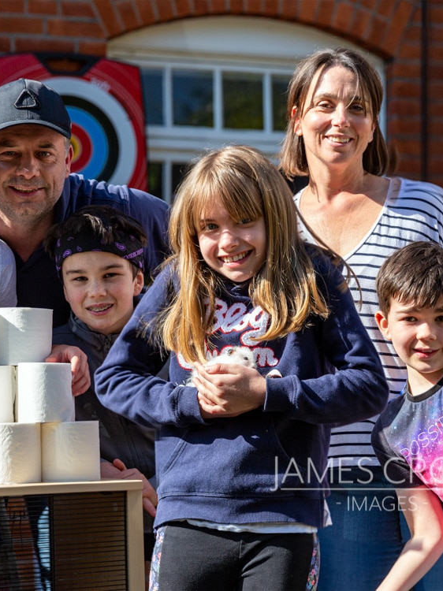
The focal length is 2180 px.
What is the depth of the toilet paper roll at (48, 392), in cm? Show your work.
Edge pixels: (45, 362), (45, 422)
Real size: about 10.3 cm
Size in pixels = 422 - 362 = 60 px
Distance = focal length * real size / size in pixels = 2180 * 10.3 / 60 = 374.2 cm
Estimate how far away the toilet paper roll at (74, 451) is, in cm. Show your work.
Edge pixels: (70, 422), (70, 481)
Real size: about 10.2 cm
Size in pixels = 481 - 422 = 59 px
Distance = focal length * real size / size in pixels = 2180 * 10.2 / 59 = 376.9 cm
